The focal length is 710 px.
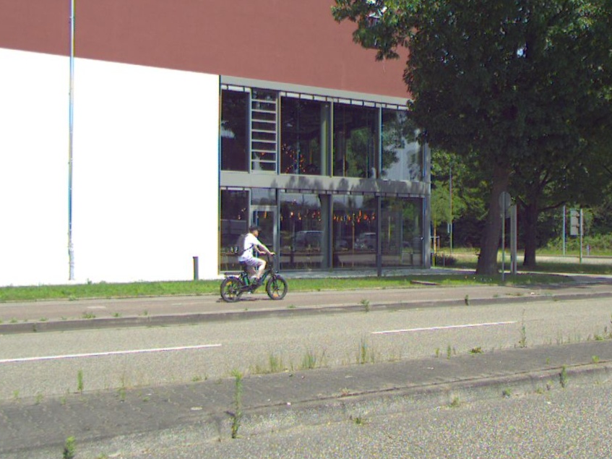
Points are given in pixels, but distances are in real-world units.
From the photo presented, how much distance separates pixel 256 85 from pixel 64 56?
7.15m

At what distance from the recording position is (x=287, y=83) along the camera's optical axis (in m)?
28.0

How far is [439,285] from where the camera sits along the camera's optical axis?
63.8ft

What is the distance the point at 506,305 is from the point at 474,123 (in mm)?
9003

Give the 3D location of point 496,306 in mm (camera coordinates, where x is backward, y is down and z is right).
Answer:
(-15341, 1593, 4121)

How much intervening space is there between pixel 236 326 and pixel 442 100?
15.0 meters

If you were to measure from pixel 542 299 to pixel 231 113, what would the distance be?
21020 mm

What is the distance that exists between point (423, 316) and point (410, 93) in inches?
613

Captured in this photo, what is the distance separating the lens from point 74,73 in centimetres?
2402

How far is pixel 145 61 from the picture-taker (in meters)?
25.3

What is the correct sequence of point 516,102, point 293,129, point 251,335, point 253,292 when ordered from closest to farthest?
point 251,335
point 253,292
point 516,102
point 293,129

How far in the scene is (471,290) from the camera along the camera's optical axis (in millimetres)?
18075

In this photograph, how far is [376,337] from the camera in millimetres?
10044

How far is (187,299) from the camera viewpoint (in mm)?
15216

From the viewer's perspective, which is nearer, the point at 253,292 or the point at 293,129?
the point at 253,292

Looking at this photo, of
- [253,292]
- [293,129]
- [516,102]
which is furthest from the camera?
[293,129]

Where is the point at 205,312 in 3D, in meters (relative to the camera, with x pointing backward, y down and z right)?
(-14.13, 1.57, -1.98)

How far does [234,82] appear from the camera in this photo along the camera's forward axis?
1058 inches

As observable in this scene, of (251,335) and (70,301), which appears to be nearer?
(251,335)

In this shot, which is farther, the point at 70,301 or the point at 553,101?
the point at 553,101

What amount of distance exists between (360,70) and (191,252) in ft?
38.4

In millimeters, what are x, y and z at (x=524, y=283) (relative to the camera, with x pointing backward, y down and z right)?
(-20528, 1504, 6350)

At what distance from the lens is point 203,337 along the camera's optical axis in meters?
10.4
